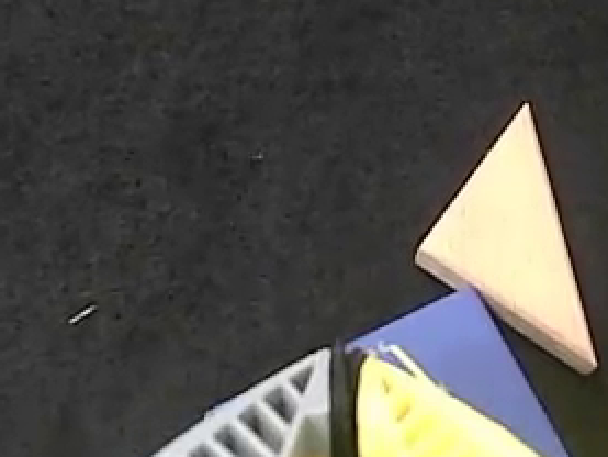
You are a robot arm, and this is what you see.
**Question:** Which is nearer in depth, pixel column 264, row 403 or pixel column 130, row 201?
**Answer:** Pixel column 264, row 403

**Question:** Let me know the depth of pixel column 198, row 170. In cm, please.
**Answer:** Approx. 18.0 centimeters

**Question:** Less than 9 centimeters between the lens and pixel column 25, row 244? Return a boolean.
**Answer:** False

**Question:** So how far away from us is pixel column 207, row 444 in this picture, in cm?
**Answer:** Approx. 11.0 centimeters

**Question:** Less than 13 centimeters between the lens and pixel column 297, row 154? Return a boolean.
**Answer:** False

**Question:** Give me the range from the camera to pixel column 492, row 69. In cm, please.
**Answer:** Approx. 18.7 centimeters

